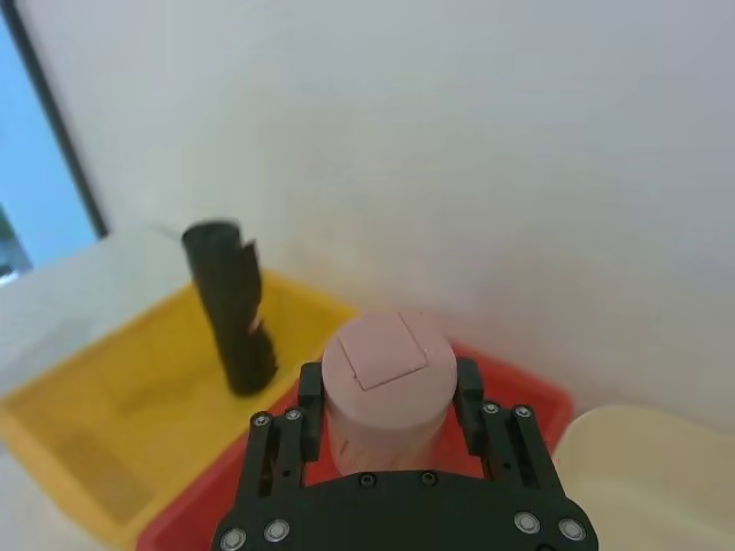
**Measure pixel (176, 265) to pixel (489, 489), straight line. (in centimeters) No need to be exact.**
46

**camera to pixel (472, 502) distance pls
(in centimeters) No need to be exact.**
10

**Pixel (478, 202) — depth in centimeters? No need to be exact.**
34

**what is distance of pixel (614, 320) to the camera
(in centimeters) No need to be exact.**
32

